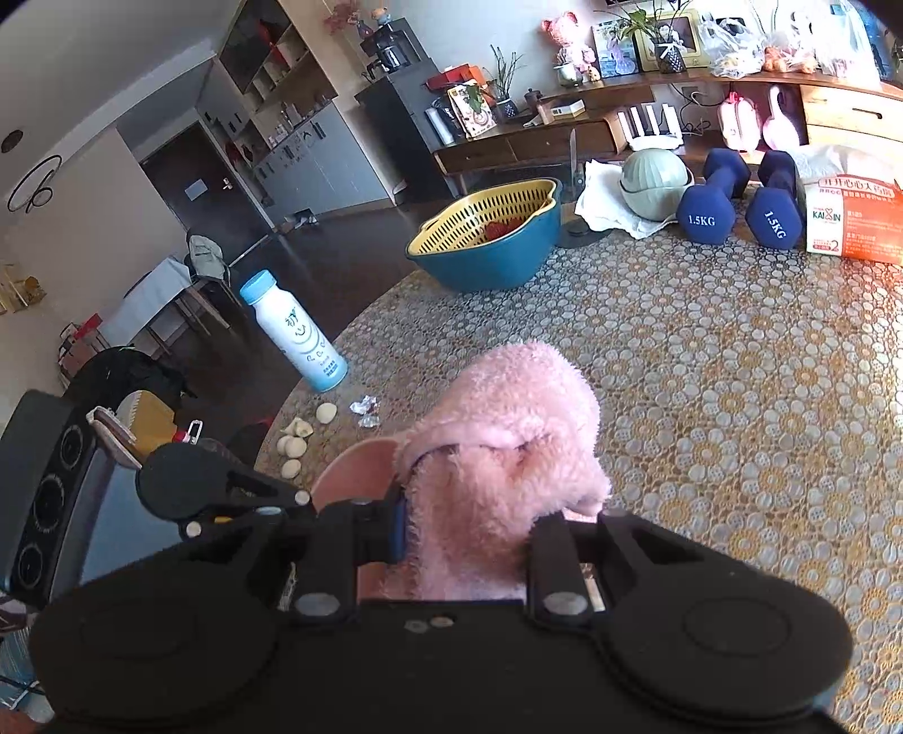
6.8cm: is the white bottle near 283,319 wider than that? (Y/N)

N.

